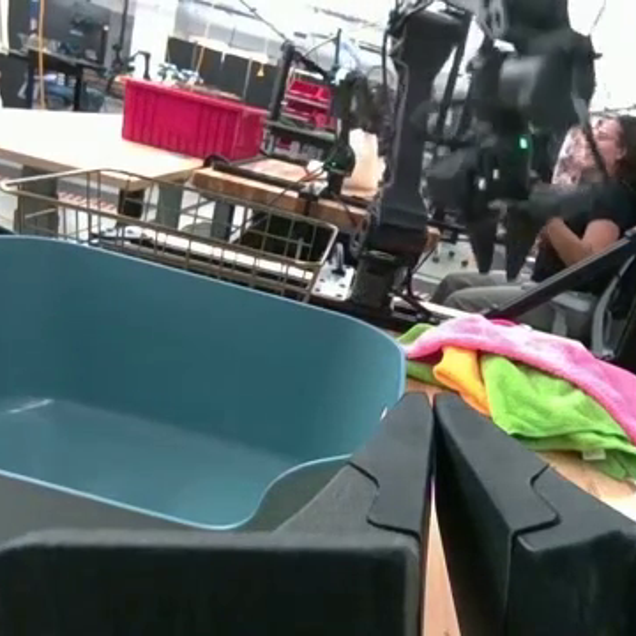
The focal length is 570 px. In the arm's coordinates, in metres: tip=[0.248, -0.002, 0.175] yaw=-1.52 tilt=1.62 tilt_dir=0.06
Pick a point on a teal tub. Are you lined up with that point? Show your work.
Teal tub: at (80, 407)
Spot straight below the gripper: below the image
Offset right in the image: about -0.195 m
Offset up in the image: about 0.278 m
Image right, in the arm's axes = (cos(yaw), sin(yaw)) = (cos(-1.52), sin(-1.52)) = (0.051, -0.999)
Image up, in the arm's axes = (-sin(yaw), cos(yaw)) = (0.999, 0.051)
Move = offset right * image right + offset up * image up = -0.195 * (0.051, -0.999) + 0.278 * (0.999, 0.051) = (0.268, 0.209) m
New position = tip + move = (0.248, -0.002) + (0.268, 0.209) = (0.516, 0.207) m
Length of the move = sqrt(0.268^2 + 0.209^2) = 0.340 m
Lined up (within 0.02 m)? 0.340 >= 0.02, so no
